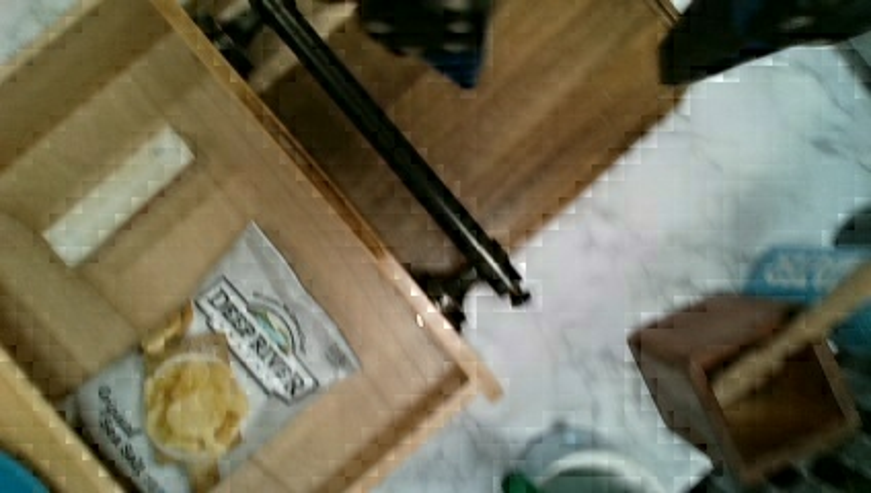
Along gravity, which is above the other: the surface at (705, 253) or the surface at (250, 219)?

the surface at (250, 219)

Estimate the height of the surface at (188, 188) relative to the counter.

27 mm

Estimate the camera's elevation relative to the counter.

506 mm

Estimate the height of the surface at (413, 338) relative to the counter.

31 mm

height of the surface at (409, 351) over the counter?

31 mm

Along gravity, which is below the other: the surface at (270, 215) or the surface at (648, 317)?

the surface at (648, 317)

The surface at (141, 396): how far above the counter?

70 mm

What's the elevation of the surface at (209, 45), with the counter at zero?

109 mm

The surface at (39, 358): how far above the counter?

33 mm

